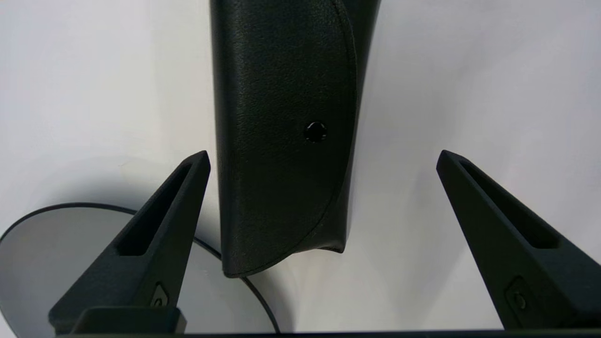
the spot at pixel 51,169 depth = 20.5 cm.
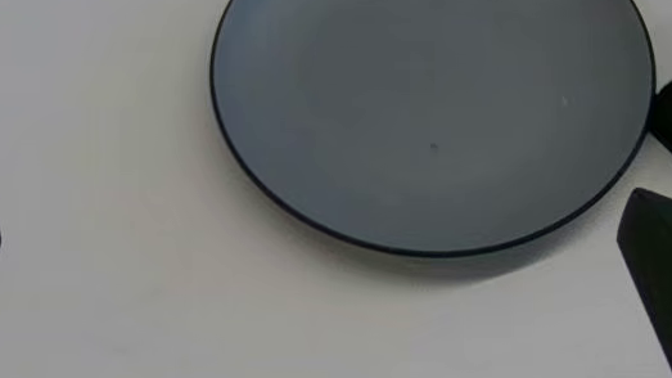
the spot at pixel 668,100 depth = 42.2 cm.
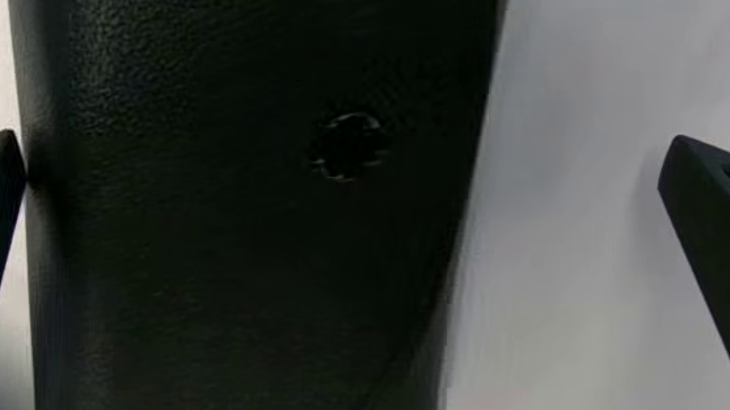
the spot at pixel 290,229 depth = 10.9 cm.
